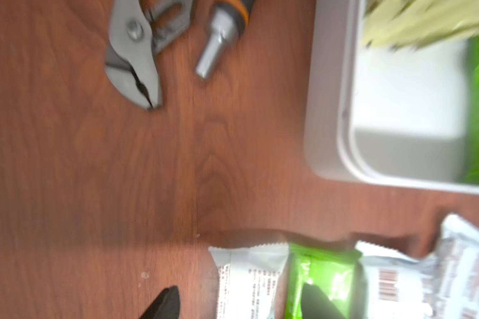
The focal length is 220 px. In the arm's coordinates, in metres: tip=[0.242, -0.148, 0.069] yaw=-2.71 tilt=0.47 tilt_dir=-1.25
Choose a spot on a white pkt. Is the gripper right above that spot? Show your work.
White pkt: pixel (250, 267)
Where the gripper would land: (238, 249)
Gap right in the image ≈ 0.007 m
Gap up in the image ≈ -0.010 m
Image right, in the arm's axes = (cos(yaw), sin(yaw)) = (cos(-2.71), sin(-2.71)) = (-0.908, -0.418)
Image up, in the arm's axes = (-sin(yaw), cos(yaw)) = (0.418, -0.908)
Move = gap right × image right + gap up × image up = 0.007 × (-0.908, -0.418) + (-0.010) × (0.418, -0.908) = (-0.011, 0.006) m
Target = tip + move = (0.242, -0.148) + (-0.011, 0.006) = (0.231, -0.142) m
Length of the move = √((-0.011)² + 0.006²) = 0.013 m
Lined up (within 0.02 m)? 0.013 < 0.02, so yes
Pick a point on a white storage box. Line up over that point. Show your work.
White storage box: pixel (389, 102)
Where the gripper would land: (238, 249)
Gap right in the image ≈ 0.109 m
Gap up in the image ≈ 0.096 m
Image right, in the arm's axes = (cos(yaw), sin(yaw)) = (cos(-2.71), sin(-2.71)) = (-0.908, -0.418)
Image up, in the arm's axes = (-sin(yaw), cos(yaw)) = (0.418, -0.908)
Move = gap right × image right + gap up × image up = 0.109 × (-0.908, -0.418) + 0.096 × (0.418, -0.908) = (-0.059, -0.133) m
Target = tip + move = (0.242, -0.148) + (-0.059, -0.133) = (0.183, -0.281) m
Length of the move = √((-0.059)² + (-0.133)²) = 0.145 m
Already lined up (within 0.02 m)? 0.145 ≥ 0.02, so no
